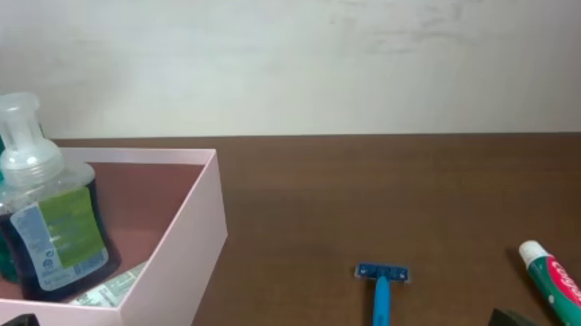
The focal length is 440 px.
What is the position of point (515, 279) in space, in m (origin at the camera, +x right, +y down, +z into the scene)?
(0.178, 0.093, 0.356)

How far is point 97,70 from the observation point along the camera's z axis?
0.613 m

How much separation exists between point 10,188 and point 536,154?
1.832 feet

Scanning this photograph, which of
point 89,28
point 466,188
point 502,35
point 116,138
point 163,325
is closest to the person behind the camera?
point 163,325

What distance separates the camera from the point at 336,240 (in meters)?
0.407

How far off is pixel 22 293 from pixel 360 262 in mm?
284

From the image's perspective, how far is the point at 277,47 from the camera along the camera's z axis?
0.579 meters

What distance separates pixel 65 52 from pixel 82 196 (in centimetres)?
37.1

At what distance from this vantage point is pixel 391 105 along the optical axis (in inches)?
23.76

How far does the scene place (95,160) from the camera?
0.392m

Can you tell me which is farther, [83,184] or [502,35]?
[502,35]

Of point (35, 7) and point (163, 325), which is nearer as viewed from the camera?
point (163, 325)

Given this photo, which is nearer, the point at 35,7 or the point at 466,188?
the point at 466,188

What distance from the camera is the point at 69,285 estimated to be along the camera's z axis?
0.336m

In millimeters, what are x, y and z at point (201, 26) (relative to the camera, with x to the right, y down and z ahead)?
(-118, -181, 573)

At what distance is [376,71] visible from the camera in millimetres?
583

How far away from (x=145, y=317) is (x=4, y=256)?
0.618 feet

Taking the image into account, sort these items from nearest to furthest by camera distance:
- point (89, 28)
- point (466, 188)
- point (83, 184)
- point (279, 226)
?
point (83, 184)
point (279, 226)
point (466, 188)
point (89, 28)

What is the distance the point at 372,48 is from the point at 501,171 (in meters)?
0.212

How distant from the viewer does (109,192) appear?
40.9 centimetres

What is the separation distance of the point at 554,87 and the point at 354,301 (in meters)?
0.418

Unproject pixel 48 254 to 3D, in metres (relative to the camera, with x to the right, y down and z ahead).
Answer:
(-0.186, 0.070, 0.318)

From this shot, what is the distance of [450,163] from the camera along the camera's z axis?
53.6 cm
